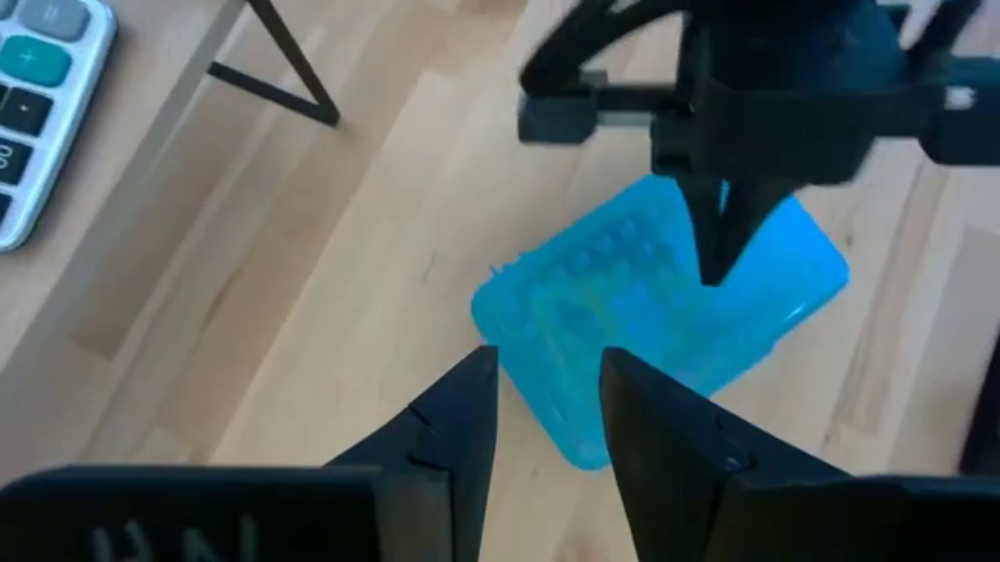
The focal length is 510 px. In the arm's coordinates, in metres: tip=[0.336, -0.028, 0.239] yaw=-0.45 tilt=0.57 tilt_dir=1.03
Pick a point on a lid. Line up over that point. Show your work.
Lid: at (664, 300)
Spot straight below the gripper: (500, 392)
Gap right in the image ≈ 0.096 m
Gap up in the image ≈ 0.053 m
Image right, in the arm's axes = (cos(yaw), sin(yaw)) = (cos(-0.45), sin(-0.45)) = (0.900, -0.435)
Image up, in the arm's axes = (-sin(yaw), cos(yaw)) = (0.435, 0.900)
Move = gap right × image right + gap up × image up = 0.096 × (0.900, -0.435) + 0.053 × (0.435, 0.900) = (0.109, 0.006) m
Target = tip + move = (0.336, -0.028) + (0.109, 0.006) = (0.445, -0.022) m
Distance to move = √(0.109² + 0.006²) = 0.109 m
Lined up before moving (within 0.02 m)? 0.109 ≥ 0.02, so no
